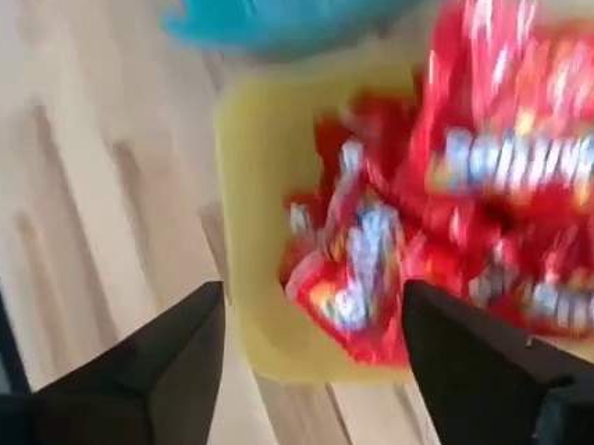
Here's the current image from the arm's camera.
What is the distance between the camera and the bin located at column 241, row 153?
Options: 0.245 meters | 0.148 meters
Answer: 0.245 meters
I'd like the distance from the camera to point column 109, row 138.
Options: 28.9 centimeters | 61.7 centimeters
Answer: 28.9 centimeters
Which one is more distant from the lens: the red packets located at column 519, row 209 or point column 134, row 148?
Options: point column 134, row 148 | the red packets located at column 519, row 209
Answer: point column 134, row 148
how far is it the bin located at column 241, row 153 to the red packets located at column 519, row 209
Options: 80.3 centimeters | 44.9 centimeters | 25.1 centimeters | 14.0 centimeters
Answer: 14.0 centimeters
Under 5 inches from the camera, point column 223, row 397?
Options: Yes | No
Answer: No
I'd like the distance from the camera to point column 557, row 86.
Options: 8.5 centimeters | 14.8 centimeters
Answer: 14.8 centimeters
